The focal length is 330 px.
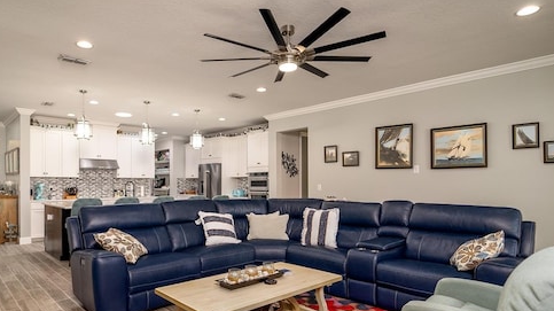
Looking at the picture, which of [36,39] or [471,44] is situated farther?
[471,44]

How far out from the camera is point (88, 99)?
17.5 ft

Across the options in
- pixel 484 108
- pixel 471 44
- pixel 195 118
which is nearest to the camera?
pixel 471 44

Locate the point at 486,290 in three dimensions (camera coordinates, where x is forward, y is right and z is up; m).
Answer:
(2.10, 1.24, -0.81)

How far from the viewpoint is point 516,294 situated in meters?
0.77

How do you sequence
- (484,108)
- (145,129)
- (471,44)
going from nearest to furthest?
1. (471,44)
2. (484,108)
3. (145,129)

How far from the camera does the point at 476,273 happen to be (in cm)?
287

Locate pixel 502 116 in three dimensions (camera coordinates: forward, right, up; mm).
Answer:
(4524, 2772, 469)

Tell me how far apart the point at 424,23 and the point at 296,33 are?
1129 mm

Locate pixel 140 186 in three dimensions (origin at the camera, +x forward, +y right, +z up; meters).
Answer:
(8.18, -3.50, -0.79)

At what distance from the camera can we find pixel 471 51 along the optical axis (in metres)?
3.94

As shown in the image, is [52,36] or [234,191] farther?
[234,191]

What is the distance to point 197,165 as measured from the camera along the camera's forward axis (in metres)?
9.43

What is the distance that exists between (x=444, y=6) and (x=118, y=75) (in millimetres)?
3602

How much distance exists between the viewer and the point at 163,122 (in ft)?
24.5

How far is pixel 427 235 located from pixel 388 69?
6.76ft

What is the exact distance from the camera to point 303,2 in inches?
109

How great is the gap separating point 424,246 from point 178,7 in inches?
129

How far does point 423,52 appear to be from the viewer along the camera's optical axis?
153 inches

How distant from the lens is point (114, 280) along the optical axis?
8.86ft

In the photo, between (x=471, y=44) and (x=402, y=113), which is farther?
(x=402, y=113)

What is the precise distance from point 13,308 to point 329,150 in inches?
197

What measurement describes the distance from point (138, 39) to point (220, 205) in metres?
2.30
